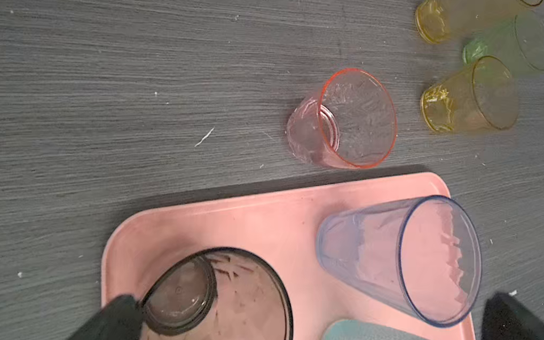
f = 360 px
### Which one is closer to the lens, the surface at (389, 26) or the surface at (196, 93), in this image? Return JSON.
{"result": "surface at (196, 93)"}

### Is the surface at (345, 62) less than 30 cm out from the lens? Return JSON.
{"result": false}

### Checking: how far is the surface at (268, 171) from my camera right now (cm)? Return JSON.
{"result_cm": 36.5}

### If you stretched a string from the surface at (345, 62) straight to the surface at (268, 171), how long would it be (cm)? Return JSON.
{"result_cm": 15.9}

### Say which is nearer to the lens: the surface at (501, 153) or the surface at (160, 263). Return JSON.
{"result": "surface at (160, 263)"}

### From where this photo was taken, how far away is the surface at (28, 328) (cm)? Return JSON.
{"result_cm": 28.9}

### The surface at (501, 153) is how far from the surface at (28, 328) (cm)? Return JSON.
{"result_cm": 56.8}

